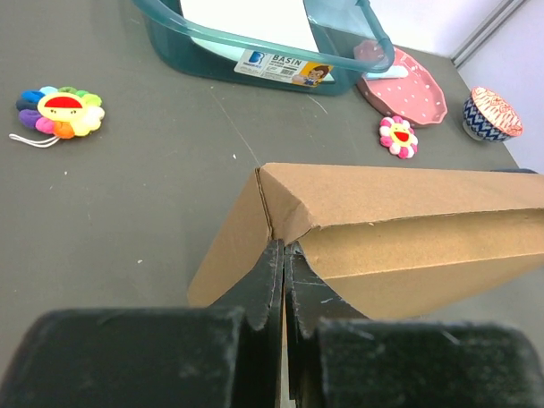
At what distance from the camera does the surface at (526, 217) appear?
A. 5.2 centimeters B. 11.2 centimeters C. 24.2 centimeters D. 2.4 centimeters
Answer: C
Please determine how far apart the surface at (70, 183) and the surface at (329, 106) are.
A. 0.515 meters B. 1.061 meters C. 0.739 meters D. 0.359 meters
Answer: D
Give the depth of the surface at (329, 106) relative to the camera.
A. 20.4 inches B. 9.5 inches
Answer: A
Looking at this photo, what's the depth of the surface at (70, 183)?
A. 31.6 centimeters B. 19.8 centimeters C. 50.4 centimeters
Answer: A
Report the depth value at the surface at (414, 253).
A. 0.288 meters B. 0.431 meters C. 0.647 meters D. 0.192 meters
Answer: D
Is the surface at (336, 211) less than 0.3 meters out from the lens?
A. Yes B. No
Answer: A
